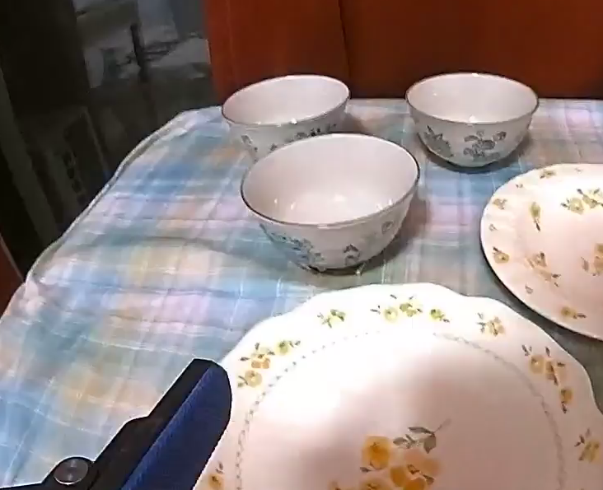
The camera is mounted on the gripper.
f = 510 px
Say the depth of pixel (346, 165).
about 39.2 centimetres

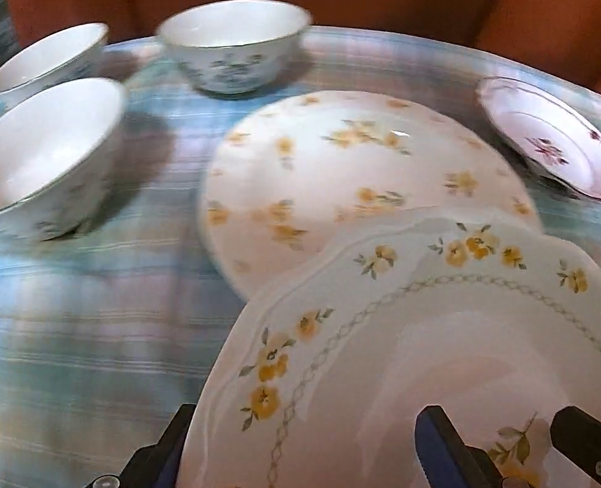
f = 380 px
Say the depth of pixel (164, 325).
about 18.6 centimetres

